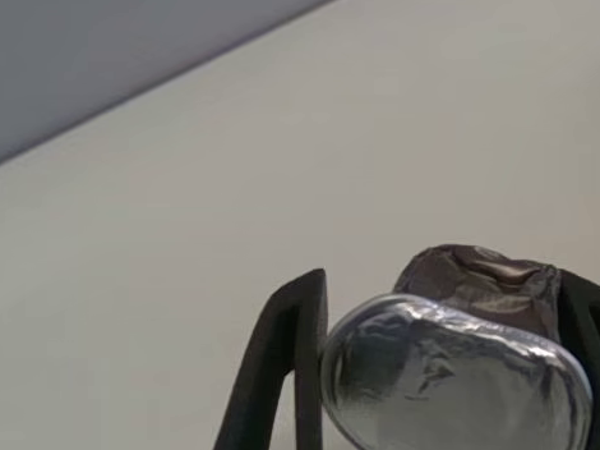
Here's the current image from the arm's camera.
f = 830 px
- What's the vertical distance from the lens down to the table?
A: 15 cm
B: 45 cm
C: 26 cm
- A
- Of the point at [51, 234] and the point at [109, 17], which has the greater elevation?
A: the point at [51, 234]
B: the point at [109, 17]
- B
